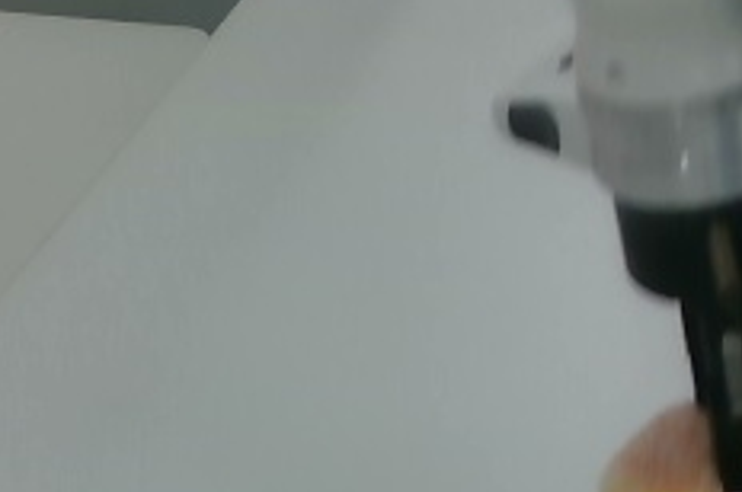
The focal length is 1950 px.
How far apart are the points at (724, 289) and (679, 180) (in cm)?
6.1
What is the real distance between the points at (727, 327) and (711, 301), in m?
0.015
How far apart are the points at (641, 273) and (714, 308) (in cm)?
3.4
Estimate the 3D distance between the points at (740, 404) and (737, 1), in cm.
17.4
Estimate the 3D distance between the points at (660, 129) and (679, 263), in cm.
7.1
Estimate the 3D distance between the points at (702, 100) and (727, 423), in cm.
14.8
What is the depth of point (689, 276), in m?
0.805
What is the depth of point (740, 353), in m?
0.819
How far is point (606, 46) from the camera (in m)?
0.748
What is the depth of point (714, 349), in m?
0.820
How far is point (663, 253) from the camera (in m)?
0.804
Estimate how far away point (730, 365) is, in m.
0.818
